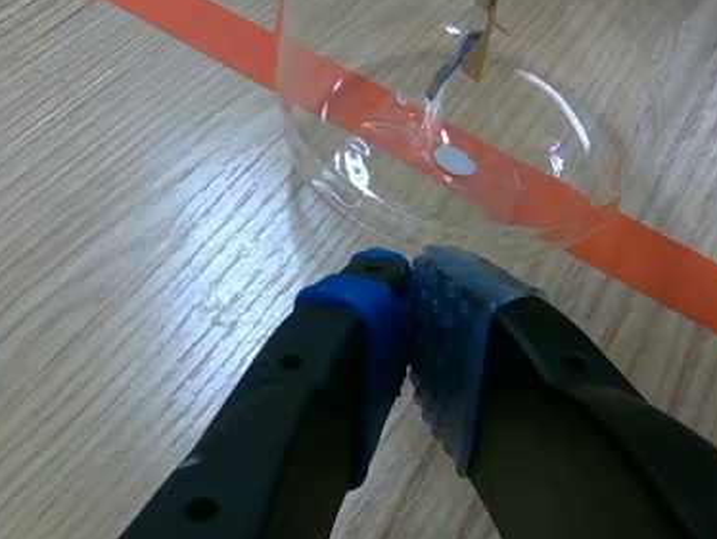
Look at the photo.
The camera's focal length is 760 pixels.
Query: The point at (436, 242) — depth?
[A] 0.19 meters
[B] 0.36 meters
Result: [A] 0.19 meters
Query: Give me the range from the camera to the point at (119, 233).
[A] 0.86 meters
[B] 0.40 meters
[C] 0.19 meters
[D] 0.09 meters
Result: [C] 0.19 meters
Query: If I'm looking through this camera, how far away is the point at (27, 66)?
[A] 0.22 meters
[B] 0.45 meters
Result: [A] 0.22 meters
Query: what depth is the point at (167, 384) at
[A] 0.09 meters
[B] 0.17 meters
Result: [B] 0.17 meters
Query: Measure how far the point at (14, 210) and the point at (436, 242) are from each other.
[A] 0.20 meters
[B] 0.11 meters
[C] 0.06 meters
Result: [B] 0.11 meters
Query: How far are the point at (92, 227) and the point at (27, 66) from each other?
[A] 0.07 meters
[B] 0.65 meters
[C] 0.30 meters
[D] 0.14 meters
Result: [A] 0.07 meters
